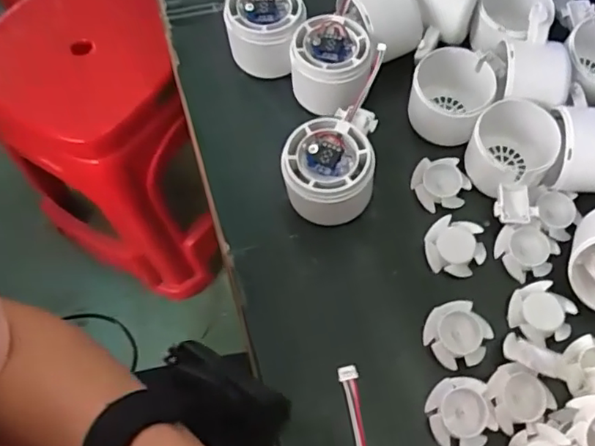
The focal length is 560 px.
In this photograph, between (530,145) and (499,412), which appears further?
(530,145)

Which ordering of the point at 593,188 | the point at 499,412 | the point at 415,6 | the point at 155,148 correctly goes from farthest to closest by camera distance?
the point at 155,148, the point at 415,6, the point at 593,188, the point at 499,412

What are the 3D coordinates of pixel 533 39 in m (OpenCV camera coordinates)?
(0.172, -0.134, 0.384)

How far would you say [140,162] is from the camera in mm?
799

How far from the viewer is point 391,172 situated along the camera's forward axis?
1.308 feet

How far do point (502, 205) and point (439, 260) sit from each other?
57mm

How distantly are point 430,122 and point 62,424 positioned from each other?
0.286m

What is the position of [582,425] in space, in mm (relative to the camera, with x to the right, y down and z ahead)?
(158, 113, 296)

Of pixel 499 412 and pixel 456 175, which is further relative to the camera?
pixel 456 175

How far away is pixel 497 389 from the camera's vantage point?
0.326 meters

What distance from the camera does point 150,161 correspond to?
0.806 meters

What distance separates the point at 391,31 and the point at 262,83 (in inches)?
4.29

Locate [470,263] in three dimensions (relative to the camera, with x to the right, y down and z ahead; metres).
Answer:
(0.118, 0.028, 0.369)

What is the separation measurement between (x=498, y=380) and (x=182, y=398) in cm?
17.9

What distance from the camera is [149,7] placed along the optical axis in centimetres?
89.3

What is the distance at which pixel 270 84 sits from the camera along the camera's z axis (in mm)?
447

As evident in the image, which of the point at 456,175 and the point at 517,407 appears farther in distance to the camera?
the point at 456,175

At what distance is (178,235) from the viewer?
0.978m

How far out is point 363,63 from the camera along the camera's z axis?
381 millimetres

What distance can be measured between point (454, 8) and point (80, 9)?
684 mm

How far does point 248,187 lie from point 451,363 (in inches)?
10.60

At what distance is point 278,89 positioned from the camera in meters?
0.448

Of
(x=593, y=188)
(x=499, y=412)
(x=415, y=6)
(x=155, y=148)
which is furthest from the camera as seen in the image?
(x=155, y=148)
